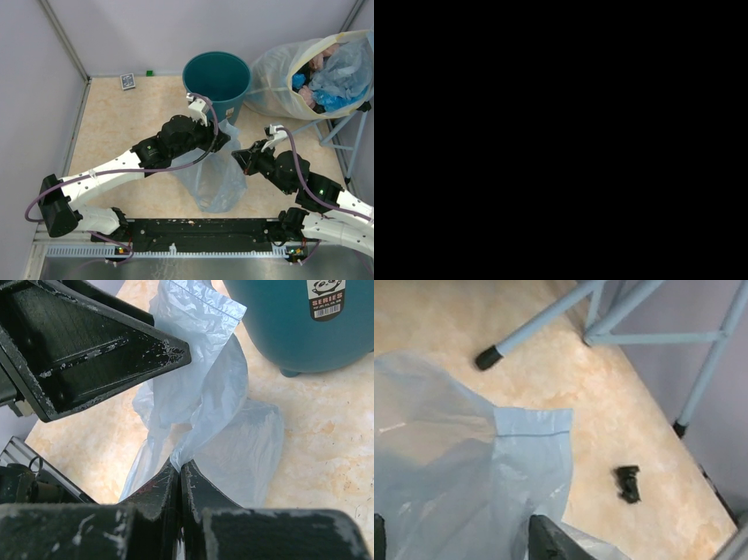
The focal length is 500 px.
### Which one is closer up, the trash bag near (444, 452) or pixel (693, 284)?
Looks like the trash bag near (444, 452).

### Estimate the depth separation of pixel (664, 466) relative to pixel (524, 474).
48 cm behind.

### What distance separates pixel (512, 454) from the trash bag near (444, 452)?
2 cm

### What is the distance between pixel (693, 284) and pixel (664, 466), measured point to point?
About 22 cm.

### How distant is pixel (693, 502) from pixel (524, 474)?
My estimate is 52 cm.

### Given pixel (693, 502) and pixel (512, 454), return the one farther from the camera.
It would be pixel (693, 502).

